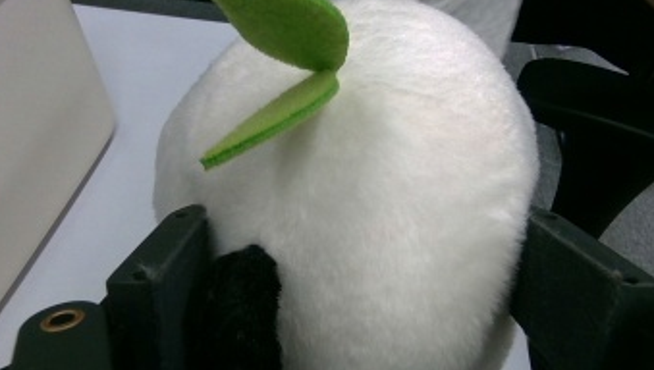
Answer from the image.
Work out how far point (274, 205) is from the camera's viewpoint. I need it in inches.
3.0 inches.
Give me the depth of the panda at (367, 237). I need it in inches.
2.7 inches.
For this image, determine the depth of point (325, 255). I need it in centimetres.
7.0 centimetres.
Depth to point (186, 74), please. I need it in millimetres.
400 millimetres.
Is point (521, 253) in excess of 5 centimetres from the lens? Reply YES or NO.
YES.
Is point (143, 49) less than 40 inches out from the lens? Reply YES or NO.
YES.
